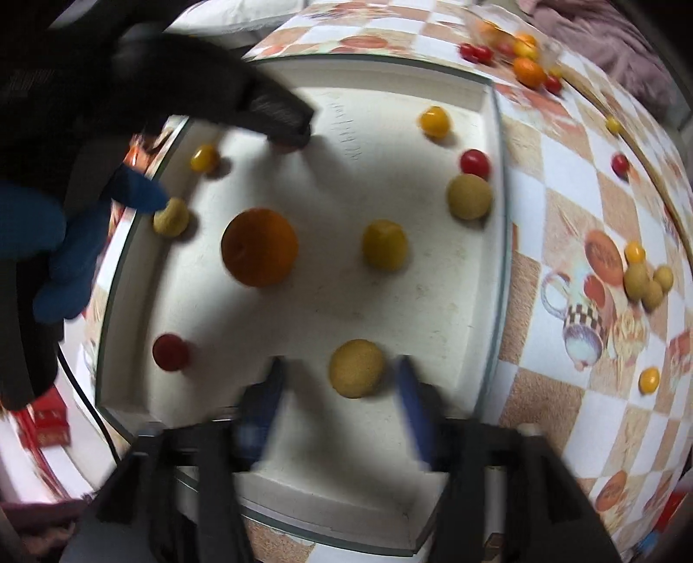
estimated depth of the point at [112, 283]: 0.122 meters
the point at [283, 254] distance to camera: 0.118 meters
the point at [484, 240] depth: 0.130 meters
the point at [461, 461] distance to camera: 0.049 meters
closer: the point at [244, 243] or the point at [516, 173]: the point at [244, 243]
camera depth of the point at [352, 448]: 0.122 meters
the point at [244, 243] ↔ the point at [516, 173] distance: 0.177 meters
